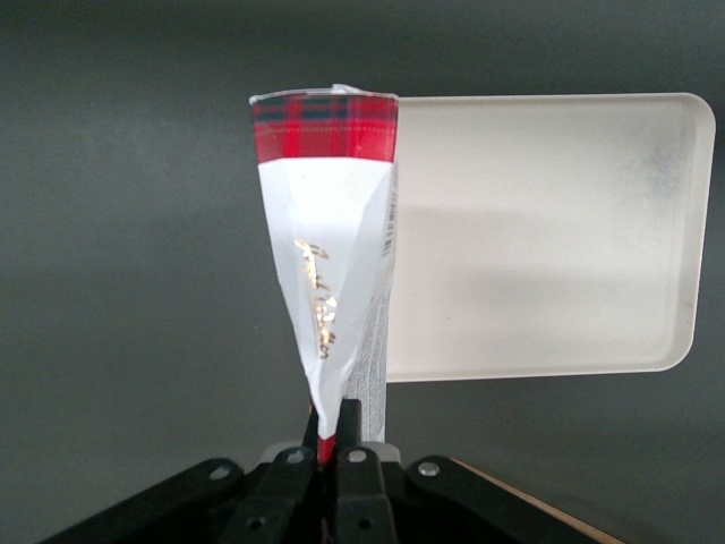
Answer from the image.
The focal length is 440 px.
Prompt: Length of the straight line joining the surface at (x=469, y=121) and the surface at (x=488, y=511)?
Response: 37.0 centimetres

Prompt: Length of the straight line joining the surface at (x=67, y=122) and the surface at (x=377, y=74)?
Response: 28.3 centimetres

Prompt: Length of the straight line joining the surface at (x=278, y=486) and the surface at (x=374, y=188)?
Response: 8.0 centimetres

Prompt: How much farther into the scene does the surface at (x=377, y=74) lie than the surface at (x=278, y=486)?
Response: 29.1 centimetres

